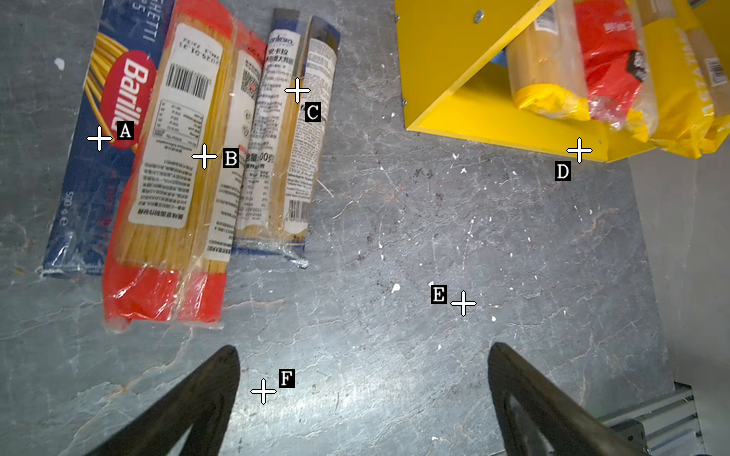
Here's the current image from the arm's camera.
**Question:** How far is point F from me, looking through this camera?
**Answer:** 0.241 m

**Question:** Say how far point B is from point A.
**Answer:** 0.073 m

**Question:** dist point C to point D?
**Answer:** 0.543 m

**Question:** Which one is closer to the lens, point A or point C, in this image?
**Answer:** point A

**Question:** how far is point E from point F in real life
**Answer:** 0.254 m

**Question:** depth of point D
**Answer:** 0.501 m

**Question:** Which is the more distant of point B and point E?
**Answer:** point E

